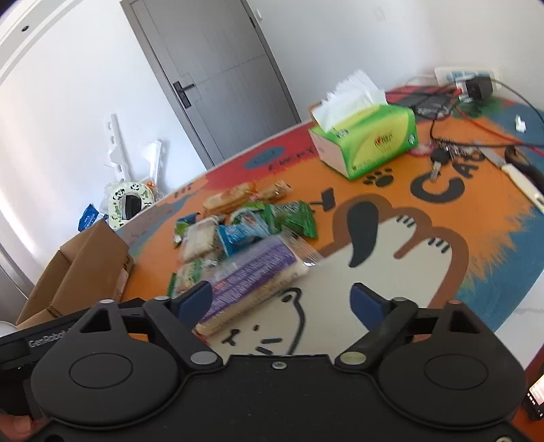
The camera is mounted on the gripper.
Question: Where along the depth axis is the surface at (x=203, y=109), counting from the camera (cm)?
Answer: About 171 cm.

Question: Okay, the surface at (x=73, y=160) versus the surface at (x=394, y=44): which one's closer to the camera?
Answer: That's the surface at (x=394, y=44).

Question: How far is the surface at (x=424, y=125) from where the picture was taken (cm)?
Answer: It's 36 cm away.

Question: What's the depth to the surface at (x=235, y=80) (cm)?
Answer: It's about 168 cm away.

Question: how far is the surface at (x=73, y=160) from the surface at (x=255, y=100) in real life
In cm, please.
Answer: ~159 cm

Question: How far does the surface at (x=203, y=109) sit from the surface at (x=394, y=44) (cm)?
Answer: They're about 148 cm apart.

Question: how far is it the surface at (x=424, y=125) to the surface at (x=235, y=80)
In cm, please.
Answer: Estimated: 170 cm.

